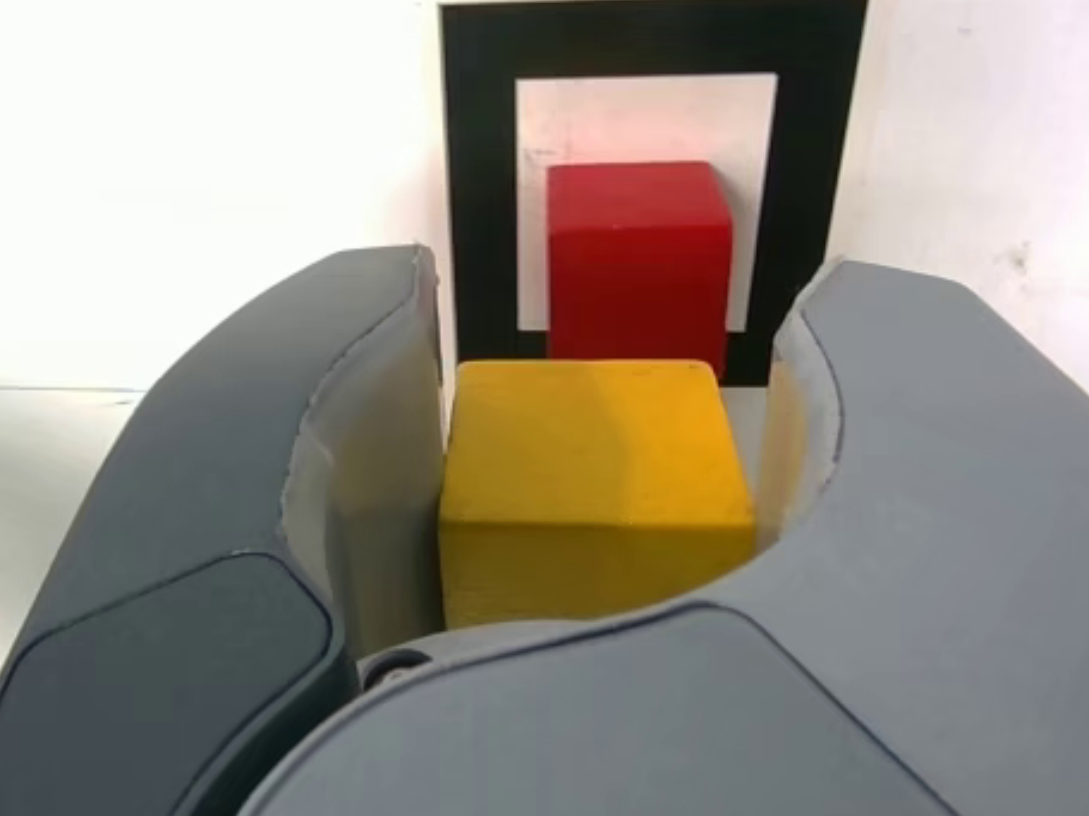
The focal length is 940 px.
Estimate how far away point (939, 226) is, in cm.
23.4
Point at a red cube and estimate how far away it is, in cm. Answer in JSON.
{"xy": [640, 233], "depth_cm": 20.0}
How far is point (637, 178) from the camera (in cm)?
22.4
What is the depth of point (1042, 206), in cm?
22.9
